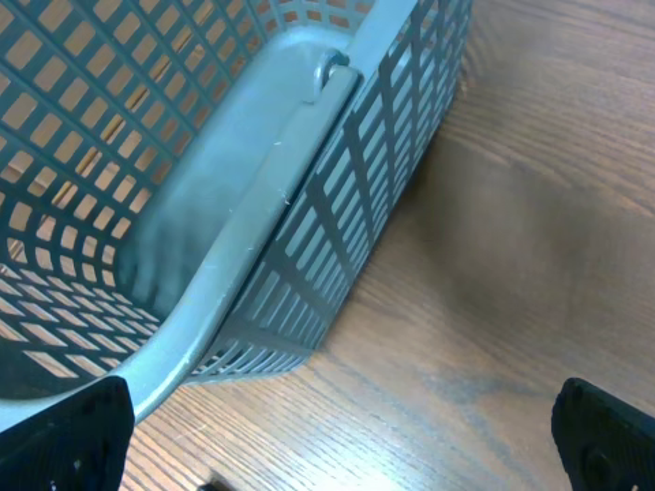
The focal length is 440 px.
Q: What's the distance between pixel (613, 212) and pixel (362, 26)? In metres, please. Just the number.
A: 0.325
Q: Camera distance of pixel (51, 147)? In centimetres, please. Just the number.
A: 35.9
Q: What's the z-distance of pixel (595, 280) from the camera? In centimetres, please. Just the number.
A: 37.0
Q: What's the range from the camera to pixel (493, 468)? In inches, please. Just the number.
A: 13.3
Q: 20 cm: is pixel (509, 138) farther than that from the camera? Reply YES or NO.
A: YES.
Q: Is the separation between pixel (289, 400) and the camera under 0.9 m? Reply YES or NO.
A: YES.
